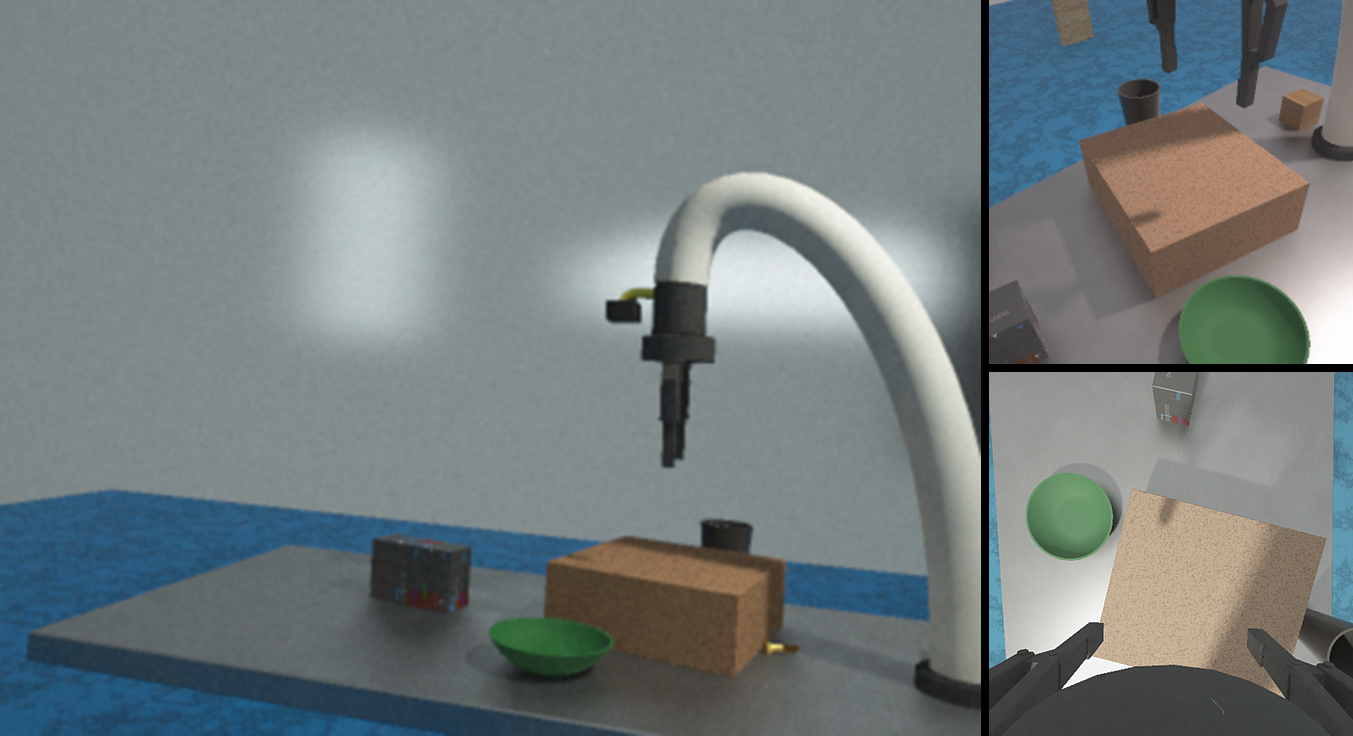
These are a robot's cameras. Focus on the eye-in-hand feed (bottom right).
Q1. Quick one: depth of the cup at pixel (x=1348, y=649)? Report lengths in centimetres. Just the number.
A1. 29.3

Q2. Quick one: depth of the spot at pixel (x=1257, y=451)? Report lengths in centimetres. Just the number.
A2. 34.4

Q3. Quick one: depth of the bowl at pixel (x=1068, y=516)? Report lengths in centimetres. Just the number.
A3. 35.2

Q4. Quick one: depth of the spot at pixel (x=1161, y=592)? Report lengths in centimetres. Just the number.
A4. 27.7

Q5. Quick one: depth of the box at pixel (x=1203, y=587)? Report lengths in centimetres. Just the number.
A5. 27.5

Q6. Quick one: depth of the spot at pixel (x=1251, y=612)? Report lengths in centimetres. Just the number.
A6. 27.5

